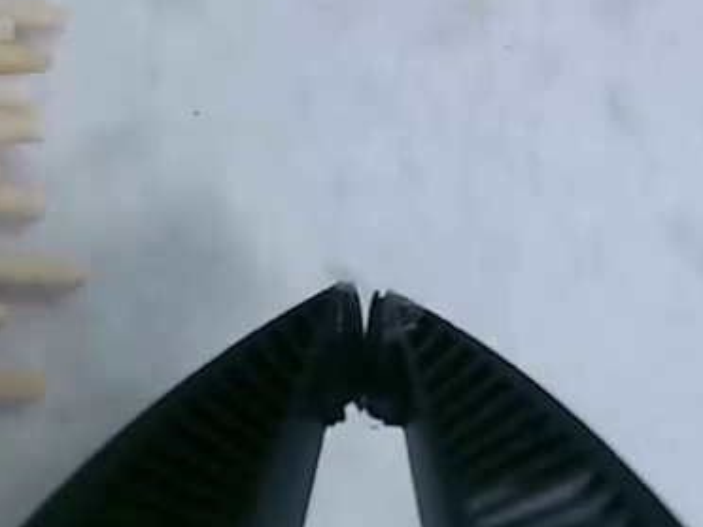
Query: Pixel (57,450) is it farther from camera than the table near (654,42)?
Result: no
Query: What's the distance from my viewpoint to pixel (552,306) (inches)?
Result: roughly 7 in
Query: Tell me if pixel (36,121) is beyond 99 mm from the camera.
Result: yes
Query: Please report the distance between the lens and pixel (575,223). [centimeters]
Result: roughly 17 cm
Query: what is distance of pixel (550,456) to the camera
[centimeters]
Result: roughly 10 cm
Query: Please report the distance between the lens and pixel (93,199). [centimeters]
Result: roughly 15 cm
